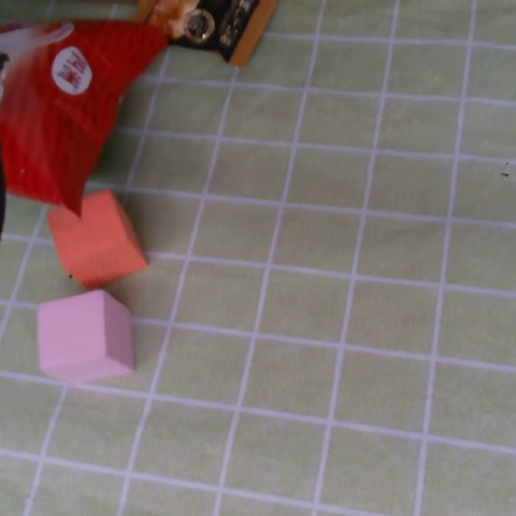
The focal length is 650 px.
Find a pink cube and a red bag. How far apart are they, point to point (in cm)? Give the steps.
Pink cube: at (85, 328), depth ~ 32.7 cm
Red bag: at (66, 72), depth ~ 34.8 cm
Difference in the image plane ~ 13.5 cm
Depth difference = 34.8 - 32.7 = 2.1 cm
Straight-line distance = sqrt(difference in the image plane**2 + depth difference**2) = sqrt(13.5**2 + 2.1**2) = 13.7 cm
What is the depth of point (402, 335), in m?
0.345
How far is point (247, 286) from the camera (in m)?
0.364
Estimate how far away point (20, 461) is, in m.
0.340
